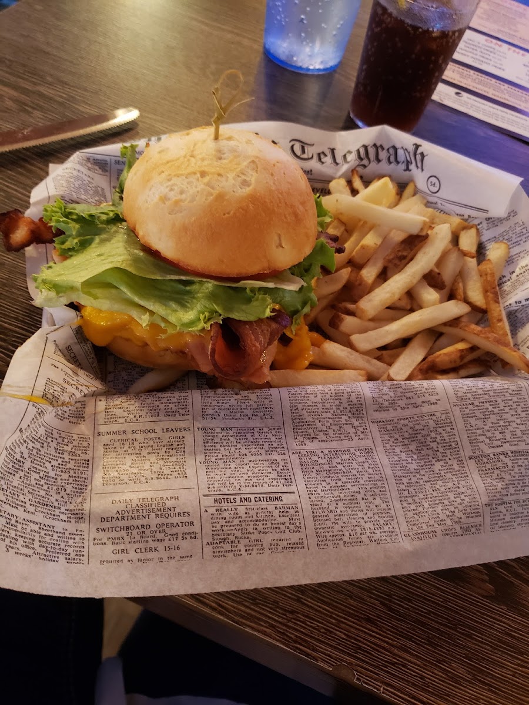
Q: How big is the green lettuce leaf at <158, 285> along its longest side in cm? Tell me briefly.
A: Around 14.1 cm long.
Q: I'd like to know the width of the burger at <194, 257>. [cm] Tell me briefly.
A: 15.1 cm wide.
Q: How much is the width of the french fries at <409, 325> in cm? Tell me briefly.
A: roughly 1.1 cm
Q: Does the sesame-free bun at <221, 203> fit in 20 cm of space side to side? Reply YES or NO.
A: YES
